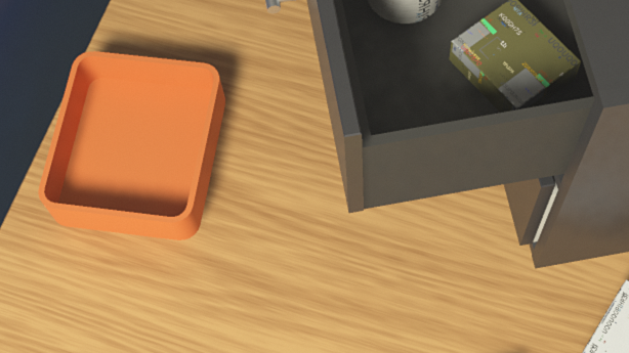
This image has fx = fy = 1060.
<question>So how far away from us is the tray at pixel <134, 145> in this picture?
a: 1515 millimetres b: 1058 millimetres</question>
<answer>b</answer>
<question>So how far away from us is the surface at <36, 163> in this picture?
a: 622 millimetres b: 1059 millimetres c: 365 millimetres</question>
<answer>b</answer>
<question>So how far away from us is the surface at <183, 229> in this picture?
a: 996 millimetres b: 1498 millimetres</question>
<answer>a</answer>
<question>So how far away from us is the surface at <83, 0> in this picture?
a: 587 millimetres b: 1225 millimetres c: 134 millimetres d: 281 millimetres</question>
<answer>b</answer>
